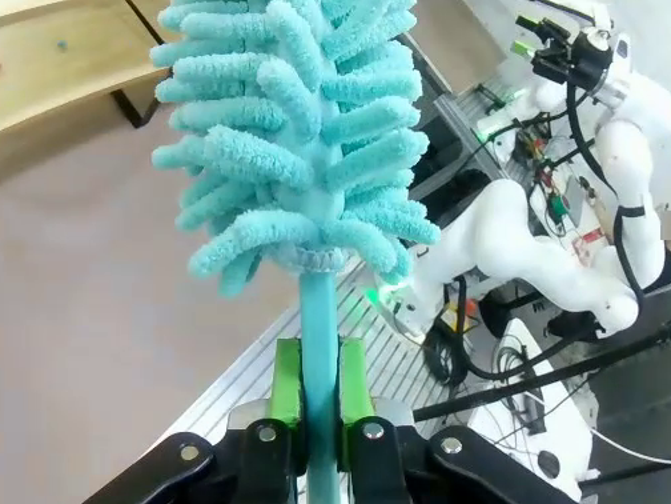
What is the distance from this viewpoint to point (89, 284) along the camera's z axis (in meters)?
0.609

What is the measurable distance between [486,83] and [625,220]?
1.973 m

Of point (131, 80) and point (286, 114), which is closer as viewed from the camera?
point (286, 114)

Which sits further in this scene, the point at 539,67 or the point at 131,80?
the point at 539,67

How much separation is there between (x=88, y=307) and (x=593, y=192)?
317.6 centimetres

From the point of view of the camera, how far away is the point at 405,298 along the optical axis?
3.841 feet

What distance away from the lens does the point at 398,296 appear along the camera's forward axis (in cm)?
117.1

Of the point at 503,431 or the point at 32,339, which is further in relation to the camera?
the point at 503,431

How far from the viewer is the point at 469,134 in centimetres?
209.2

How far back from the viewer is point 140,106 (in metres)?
0.761

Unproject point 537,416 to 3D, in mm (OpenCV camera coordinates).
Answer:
(567, 458, 1222)

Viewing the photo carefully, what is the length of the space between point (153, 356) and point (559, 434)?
1216mm

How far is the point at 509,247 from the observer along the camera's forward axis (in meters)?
0.947

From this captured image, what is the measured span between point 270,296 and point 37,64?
1.702ft

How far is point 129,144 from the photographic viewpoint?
0.732 meters

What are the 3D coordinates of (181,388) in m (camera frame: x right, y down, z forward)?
(-0.219, 0.196, 0.650)

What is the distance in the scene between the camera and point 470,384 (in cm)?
123.1

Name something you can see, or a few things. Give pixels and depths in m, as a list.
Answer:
- shelves (17, 66): 0.481 m
